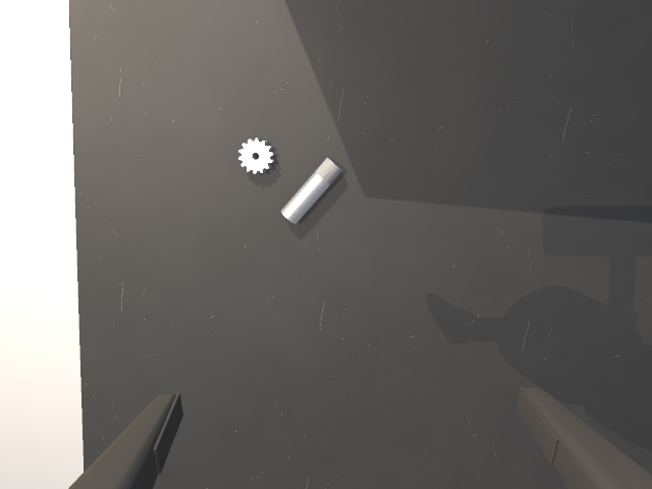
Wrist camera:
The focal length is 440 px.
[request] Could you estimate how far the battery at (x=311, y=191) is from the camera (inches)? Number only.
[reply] 15.5
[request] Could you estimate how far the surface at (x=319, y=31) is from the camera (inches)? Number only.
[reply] 15.1
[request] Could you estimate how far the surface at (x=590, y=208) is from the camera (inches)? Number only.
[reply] 16.0
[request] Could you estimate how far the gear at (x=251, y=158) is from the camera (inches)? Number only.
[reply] 15.6
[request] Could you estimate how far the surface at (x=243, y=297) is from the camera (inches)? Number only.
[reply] 17.2
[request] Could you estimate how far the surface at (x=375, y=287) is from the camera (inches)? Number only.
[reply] 16.9
